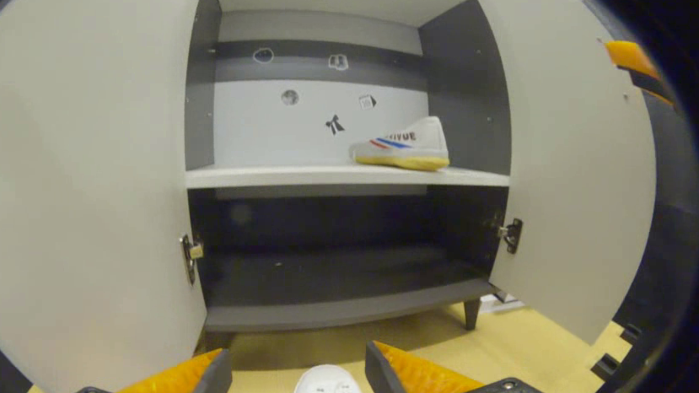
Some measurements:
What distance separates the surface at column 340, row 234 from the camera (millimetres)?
618 mm
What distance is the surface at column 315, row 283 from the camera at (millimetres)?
395 mm
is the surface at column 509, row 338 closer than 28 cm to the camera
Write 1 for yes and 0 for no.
0
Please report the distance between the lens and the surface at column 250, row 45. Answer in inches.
17.9 in
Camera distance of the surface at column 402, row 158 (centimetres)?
35.7 cm
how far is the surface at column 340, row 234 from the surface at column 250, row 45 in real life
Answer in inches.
20.3 in
